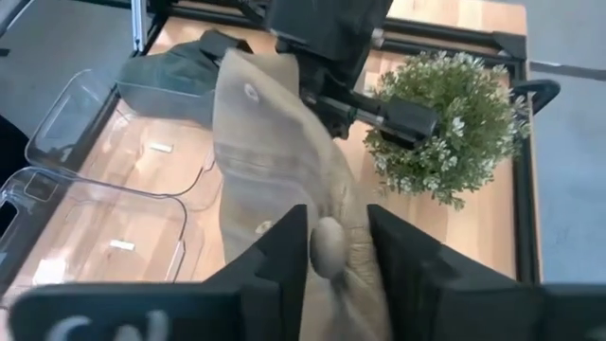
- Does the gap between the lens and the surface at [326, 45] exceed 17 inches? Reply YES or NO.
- NO
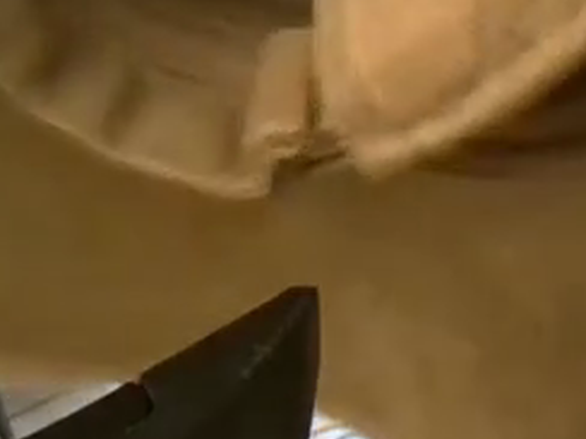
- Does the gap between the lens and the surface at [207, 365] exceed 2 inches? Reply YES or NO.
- YES
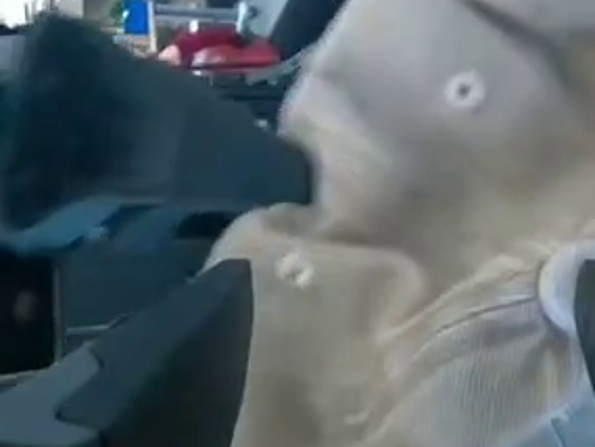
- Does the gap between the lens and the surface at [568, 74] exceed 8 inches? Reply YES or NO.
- NO
